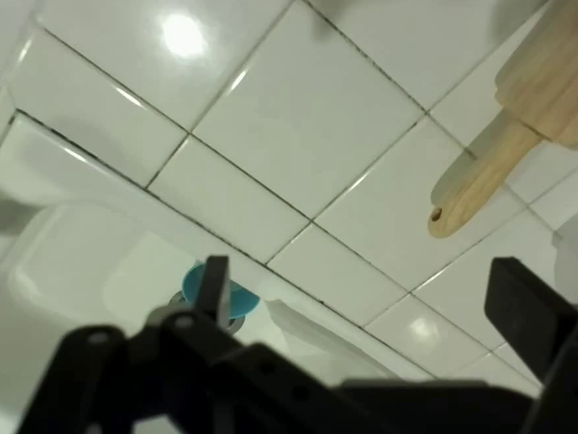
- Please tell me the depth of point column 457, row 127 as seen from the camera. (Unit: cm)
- The camera is 32.3 centimeters from point column 457, row 127.
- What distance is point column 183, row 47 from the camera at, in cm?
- Approximately 29.0 centimeters.
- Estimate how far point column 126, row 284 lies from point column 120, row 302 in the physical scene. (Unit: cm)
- Roughly 2.4 centimeters.
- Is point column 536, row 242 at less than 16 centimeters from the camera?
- No
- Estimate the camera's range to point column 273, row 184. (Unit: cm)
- The camera is 34.5 centimeters from point column 273, row 184.
